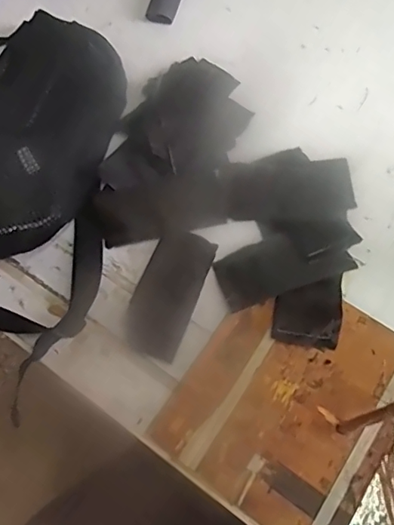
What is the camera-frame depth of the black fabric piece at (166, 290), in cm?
43.7
